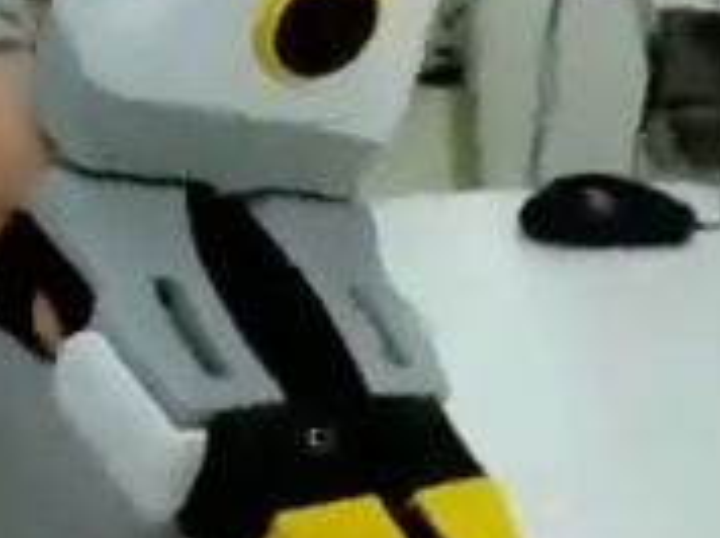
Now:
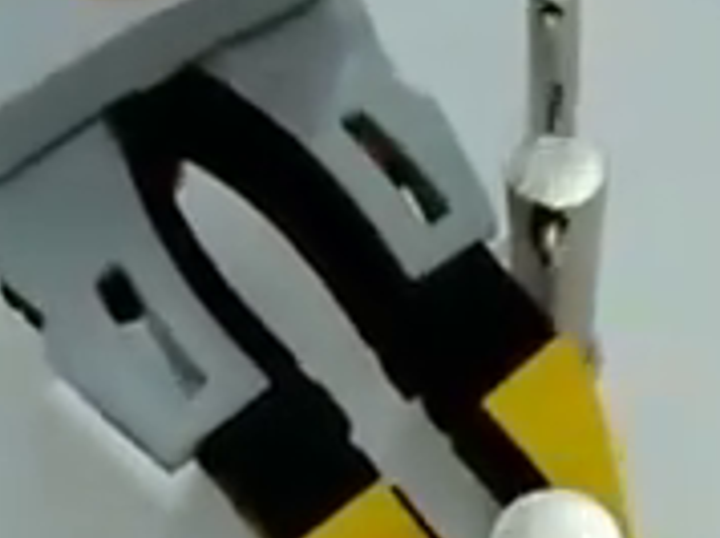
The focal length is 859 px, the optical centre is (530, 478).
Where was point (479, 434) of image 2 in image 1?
moved
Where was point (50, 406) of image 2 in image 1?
out of view
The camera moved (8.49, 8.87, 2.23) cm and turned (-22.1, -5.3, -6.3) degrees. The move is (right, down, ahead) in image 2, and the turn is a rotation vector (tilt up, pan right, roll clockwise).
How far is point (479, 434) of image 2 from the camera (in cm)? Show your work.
Match in image 1: it moved, so can't triangulate
Estimated depth ≈ 14.7 cm
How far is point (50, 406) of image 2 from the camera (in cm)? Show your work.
Match in image 1: out of view, so can't triangulate
Estimated depth ≈ 20.8 cm
